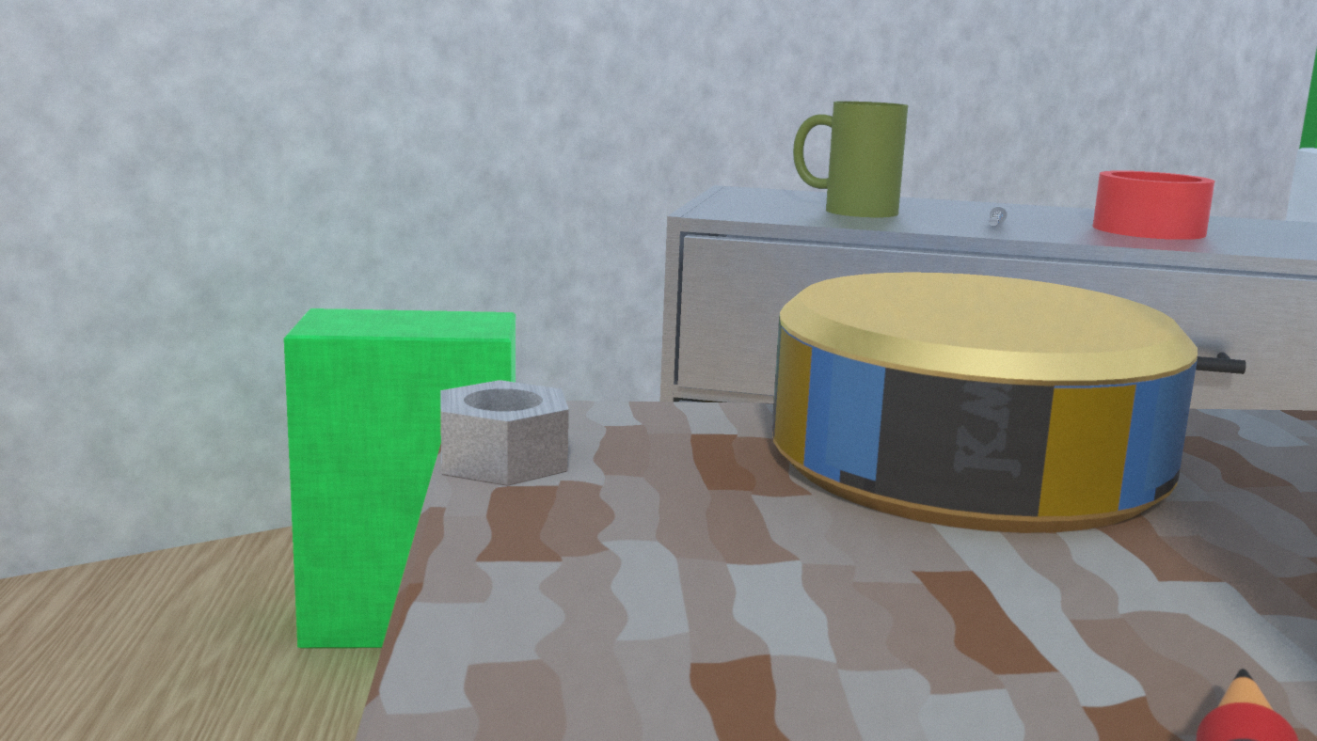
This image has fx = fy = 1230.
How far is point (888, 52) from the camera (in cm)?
284.9
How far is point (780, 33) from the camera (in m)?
2.670
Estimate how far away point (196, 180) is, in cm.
208.4
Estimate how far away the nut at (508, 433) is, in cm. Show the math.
Actual size ≈ 2.5 cm
Opposite edges: (441, 433), (567, 433)
Size in pixels = 567 - 441 = 126 px
Distance from the camera = focal length * actual size / size in pixels = 1230 * 2.5 / 126 = 24.4 cm
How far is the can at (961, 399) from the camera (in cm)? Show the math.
Actual size ≈ 8.0 cm
Opposite edges: (775, 379), (1186, 425)
Size in pixels = sqrt((1186 - 775)^2 + (425 - 379)^2) = 414 px
Distance from the camera = focal length * actual size / size in pixels = 1230 * 8.0 / 414 = 23.8 cm
